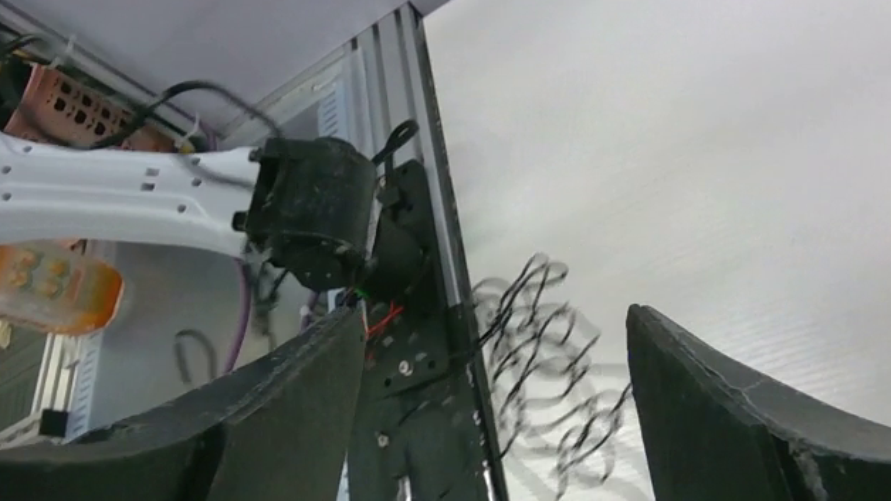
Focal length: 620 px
Measured along the approach axis, the fingertips are short of the black curls at (544, 365) by 11.4cm.
Horizontally, the black curls at (544, 365) is offset from the gripper to the right.
